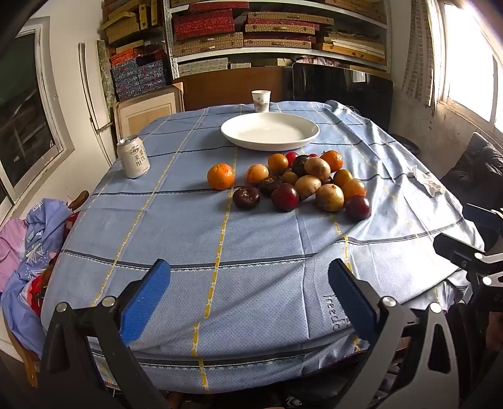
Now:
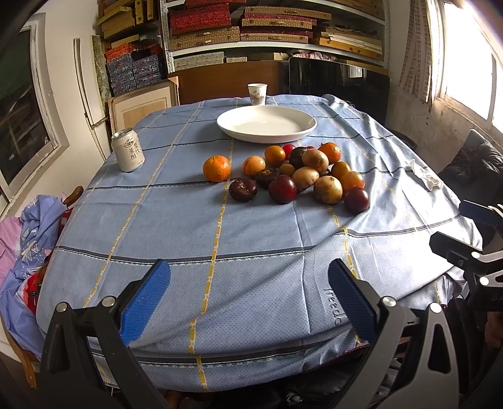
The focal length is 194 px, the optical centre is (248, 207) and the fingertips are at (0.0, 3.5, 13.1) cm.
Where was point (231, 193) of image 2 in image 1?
[235, 201]
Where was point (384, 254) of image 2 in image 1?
[384, 261]
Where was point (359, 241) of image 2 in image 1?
[360, 248]
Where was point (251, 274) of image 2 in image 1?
[252, 280]
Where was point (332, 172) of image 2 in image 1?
[334, 180]
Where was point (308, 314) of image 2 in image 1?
[307, 320]
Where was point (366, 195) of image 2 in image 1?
[367, 202]
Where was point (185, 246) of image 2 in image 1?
[188, 252]
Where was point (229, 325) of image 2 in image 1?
[230, 329]
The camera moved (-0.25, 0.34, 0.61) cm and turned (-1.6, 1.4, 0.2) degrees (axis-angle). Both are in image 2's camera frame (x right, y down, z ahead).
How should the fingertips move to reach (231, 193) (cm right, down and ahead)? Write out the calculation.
In image 1: (235, 201)
Lens distortion: small
With the camera's turn undone = (235, 201) rotated by (1.6, -1.4, -0.2) degrees = (230, 196)
Parallax in y = 196 − 193 = 3 px, too small to triangulate
Depth ≈ 28.6 cm
Right of the camera = (x − centre x) × depth ÷ focal length = (231 − 248) × 28.6 ÷ 194 = -2.5 cm
Down from the camera = (y − centre y) × depth ÷ focal length = (193 − 207) × 28.6 ÷ 194 = -2.1 cm
From the fingertips = (right, down, depth) − fingertips = (-2.5, -2.1, 28.6) − (0.0, 3.5, 13.1) = (-2.5, -5.6, 15.5) cm
Between the fingers? no
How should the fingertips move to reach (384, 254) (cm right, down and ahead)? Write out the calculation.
In image 1: (384, 261)
Lens distortion: too large to triangulate
Depth ≈ 18.8 cm
Right of the camera ≈ 16.5 cm
Down from the camera ≈ 5.7 cm
From the fingertips = (right, down, depth) − fingertips = (16.5, 5.7, 18.8) − (0.0, 3.5, 13.1) = (16.5, 2.2, 5.7) cm
Between the fingers? no
